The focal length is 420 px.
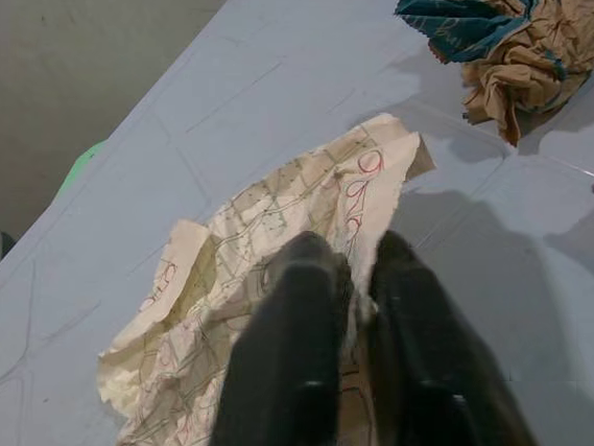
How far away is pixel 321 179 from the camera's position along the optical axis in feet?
0.506

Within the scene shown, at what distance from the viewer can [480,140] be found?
17.8cm

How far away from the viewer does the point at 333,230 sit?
0.120m

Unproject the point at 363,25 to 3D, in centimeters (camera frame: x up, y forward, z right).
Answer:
(14.9, 31.9, 5.1)

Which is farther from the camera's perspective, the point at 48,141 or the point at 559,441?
the point at 48,141

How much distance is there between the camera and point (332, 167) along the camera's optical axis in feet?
0.497

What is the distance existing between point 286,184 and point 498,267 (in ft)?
0.263

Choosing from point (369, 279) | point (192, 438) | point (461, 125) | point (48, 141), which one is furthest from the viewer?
point (48, 141)

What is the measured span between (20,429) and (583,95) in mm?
267

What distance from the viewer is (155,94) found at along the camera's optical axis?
1.335 ft

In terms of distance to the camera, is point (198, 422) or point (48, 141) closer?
point (198, 422)

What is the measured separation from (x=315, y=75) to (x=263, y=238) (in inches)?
6.78

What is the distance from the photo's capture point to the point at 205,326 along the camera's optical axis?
12.1 cm

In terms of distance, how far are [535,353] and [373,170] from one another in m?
0.067

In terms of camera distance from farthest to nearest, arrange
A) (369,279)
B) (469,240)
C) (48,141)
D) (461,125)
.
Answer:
(48,141), (461,125), (469,240), (369,279)

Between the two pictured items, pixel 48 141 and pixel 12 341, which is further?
pixel 48 141

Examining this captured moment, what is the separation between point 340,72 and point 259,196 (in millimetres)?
149

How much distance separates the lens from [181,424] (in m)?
0.120

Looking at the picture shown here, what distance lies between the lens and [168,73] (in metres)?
0.438

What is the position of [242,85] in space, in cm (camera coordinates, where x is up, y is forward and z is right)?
(10.8, 33.5, -4.2)

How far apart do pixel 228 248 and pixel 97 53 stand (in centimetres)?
83.5

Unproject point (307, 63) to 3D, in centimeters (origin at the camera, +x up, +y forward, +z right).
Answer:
(11.8, 31.3, 0.8)

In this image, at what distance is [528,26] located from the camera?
6.23 inches
